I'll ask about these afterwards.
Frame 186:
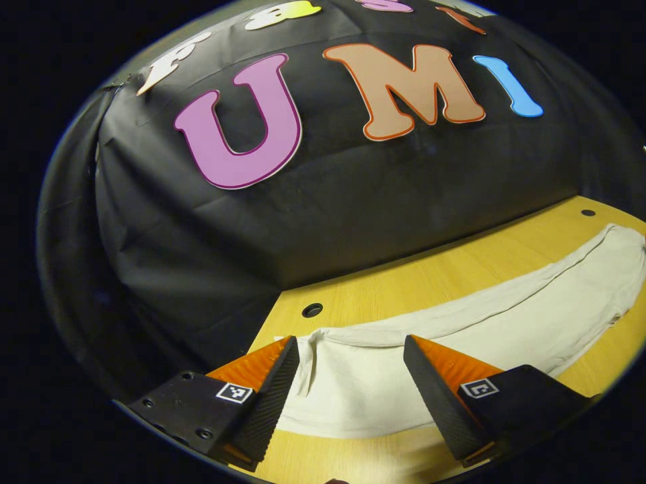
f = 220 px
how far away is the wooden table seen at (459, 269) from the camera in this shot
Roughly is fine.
The wooden table seen at (459, 269) sits about 39 centimetres away.

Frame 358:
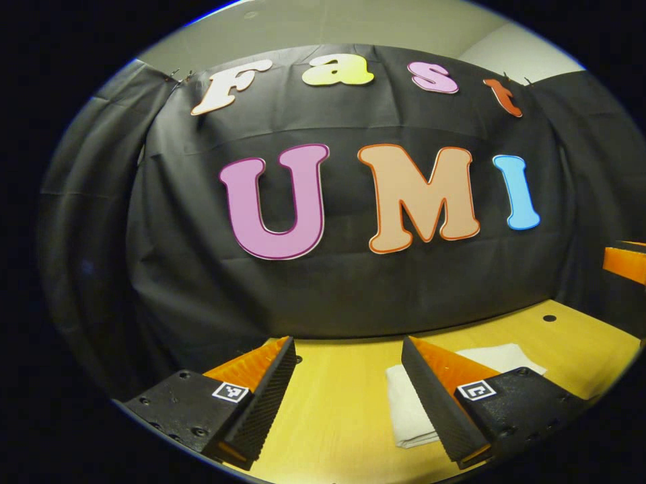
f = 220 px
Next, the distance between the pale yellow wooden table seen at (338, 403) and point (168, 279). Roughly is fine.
Close to 62 centimetres.

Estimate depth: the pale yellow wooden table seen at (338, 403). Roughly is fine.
The camera is 32 centimetres from the pale yellow wooden table seen at (338, 403).

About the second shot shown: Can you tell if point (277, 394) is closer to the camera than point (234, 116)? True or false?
True

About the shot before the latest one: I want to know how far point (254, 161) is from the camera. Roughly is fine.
Looks like 39 centimetres.

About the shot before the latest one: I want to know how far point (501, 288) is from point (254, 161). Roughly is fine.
Roughly 53 centimetres.

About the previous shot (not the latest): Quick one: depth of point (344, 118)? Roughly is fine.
Roughly 34 centimetres.

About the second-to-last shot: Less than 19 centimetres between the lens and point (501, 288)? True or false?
False

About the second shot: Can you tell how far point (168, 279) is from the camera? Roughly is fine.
About 55 centimetres.

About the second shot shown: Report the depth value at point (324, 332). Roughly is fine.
Maybe 60 centimetres.

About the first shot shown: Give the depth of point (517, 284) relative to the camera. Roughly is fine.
Maybe 24 centimetres.

